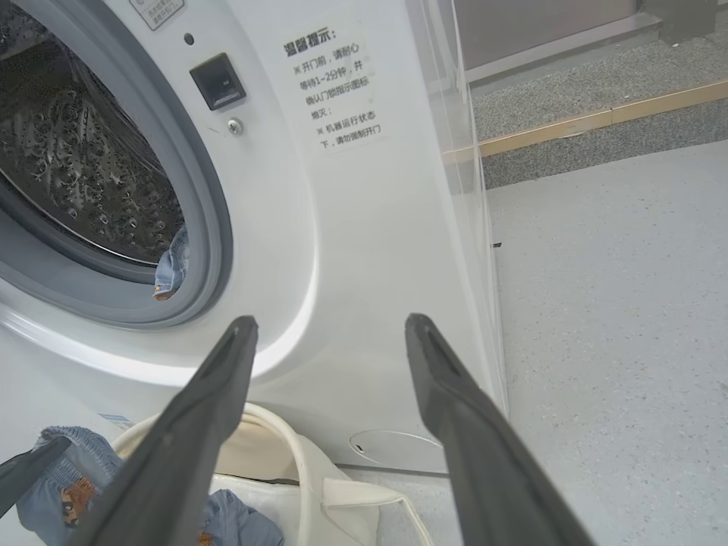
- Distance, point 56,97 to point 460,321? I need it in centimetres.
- 62.9 cm
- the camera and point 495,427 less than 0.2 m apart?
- Yes
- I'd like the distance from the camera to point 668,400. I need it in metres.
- 0.450 m
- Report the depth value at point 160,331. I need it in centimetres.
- 37.3 cm
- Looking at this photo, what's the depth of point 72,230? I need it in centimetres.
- 39.7 cm
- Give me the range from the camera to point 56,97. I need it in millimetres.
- 492 mm
